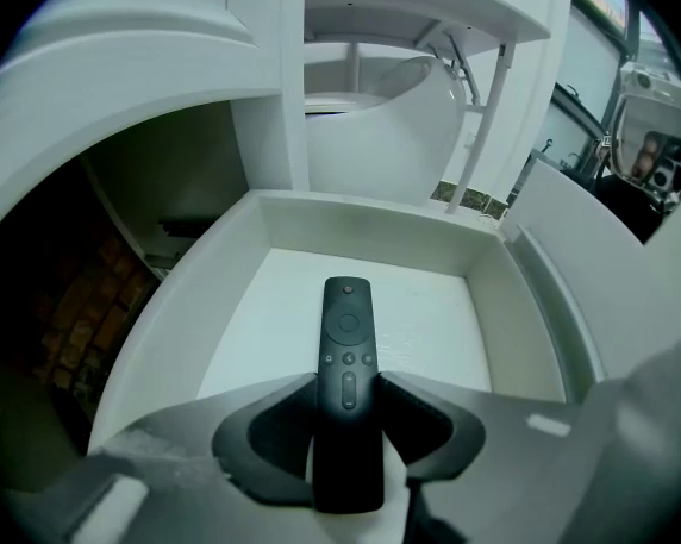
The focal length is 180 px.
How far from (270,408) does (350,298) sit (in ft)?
0.27

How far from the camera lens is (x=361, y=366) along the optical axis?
0.353 feet

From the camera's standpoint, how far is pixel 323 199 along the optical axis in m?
0.14

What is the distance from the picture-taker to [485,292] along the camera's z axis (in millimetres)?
134

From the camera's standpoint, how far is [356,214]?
0.475 ft

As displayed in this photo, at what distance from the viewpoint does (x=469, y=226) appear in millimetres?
130

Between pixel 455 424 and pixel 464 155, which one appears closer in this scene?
pixel 455 424

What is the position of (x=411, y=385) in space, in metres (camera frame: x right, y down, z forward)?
(0.040, 0.063, 0.086)

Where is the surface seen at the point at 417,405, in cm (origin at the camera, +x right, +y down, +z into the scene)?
(3.7, 6.3, 6.9)

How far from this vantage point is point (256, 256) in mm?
164

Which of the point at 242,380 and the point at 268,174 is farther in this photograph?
the point at 268,174

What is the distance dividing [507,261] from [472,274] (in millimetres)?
42

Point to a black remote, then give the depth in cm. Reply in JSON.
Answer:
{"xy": [348, 330], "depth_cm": 11.6}

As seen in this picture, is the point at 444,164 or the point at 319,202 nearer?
the point at 319,202

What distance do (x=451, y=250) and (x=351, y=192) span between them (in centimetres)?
40.8

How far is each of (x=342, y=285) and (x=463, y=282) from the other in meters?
0.13

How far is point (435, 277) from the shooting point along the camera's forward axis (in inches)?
6.48

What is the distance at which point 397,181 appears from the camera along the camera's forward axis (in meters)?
0.49
